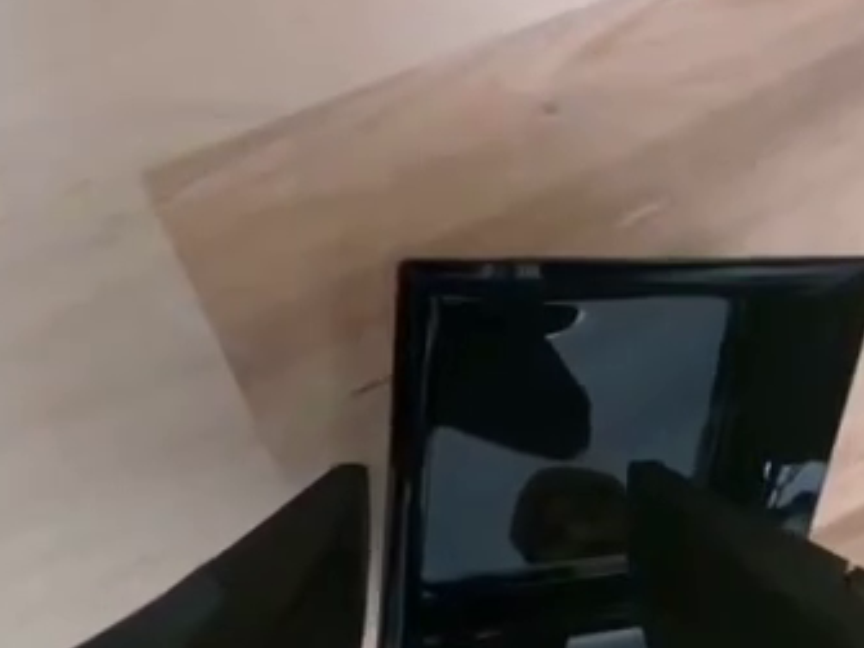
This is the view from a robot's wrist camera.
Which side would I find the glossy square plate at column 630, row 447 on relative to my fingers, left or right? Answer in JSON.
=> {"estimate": "right"}
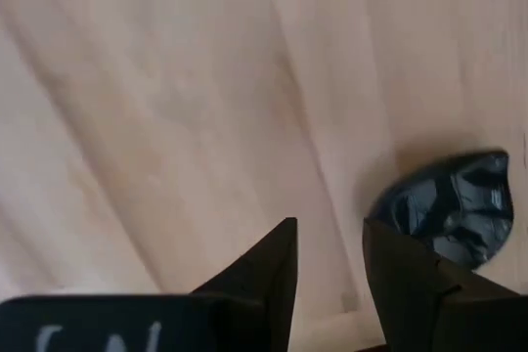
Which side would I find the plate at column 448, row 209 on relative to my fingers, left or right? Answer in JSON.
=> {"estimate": "right"}
